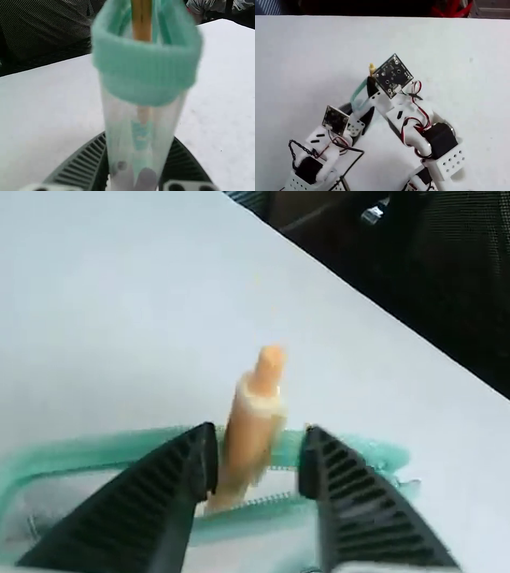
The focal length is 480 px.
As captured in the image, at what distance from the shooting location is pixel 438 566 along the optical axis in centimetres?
8.6

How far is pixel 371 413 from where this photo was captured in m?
0.414

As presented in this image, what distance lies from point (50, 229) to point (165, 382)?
0.198 m

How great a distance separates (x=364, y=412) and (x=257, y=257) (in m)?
0.196

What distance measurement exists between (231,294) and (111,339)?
0.123 meters

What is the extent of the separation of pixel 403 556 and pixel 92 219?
18.31 inches

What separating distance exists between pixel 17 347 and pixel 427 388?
34.7 cm

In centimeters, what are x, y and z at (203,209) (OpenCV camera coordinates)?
(-5.5, -18.8, 52.0)

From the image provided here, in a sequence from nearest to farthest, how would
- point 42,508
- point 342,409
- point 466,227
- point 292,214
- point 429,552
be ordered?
point 429,552 → point 42,508 → point 342,409 → point 466,227 → point 292,214

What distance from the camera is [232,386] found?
1.308 ft

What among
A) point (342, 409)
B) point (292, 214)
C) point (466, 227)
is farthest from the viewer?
point (292, 214)

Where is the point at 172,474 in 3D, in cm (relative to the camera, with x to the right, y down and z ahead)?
(-1.9, 2.2, 11.3)

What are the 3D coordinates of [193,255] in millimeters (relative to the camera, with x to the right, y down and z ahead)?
(-61, -125, 473)

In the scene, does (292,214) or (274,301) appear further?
(292,214)

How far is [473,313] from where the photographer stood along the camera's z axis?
69.3 centimetres

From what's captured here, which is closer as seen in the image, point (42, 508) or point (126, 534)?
point (126, 534)

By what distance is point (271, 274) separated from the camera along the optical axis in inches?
19.01

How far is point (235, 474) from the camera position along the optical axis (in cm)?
15.2

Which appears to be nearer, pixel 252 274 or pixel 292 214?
pixel 252 274

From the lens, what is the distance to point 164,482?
109mm

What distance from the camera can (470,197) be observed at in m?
0.618

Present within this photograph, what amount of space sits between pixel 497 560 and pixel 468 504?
43mm

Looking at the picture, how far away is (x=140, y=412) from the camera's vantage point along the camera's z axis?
0.366 meters
